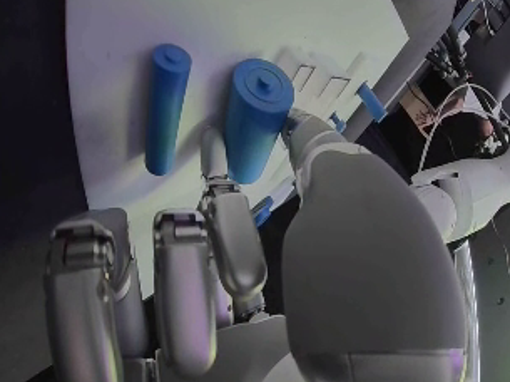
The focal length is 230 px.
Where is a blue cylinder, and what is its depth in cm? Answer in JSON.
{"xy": [171, 64], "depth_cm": 6.9}
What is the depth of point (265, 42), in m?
0.110
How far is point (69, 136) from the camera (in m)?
0.069
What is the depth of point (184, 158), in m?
0.135
